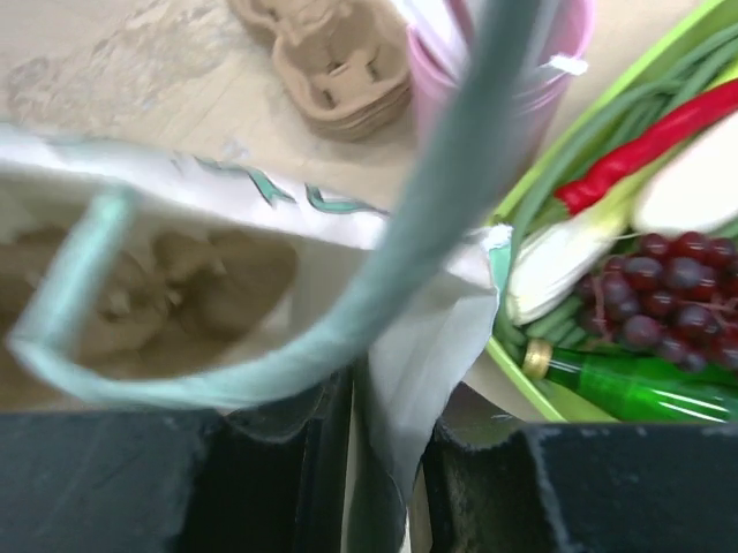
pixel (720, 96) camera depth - 31.3 cm
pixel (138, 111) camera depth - 45.8 cm
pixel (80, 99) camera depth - 47.0 cm
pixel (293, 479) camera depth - 5.1 cm
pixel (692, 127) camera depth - 31.3 cm
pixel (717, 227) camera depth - 30.5 cm
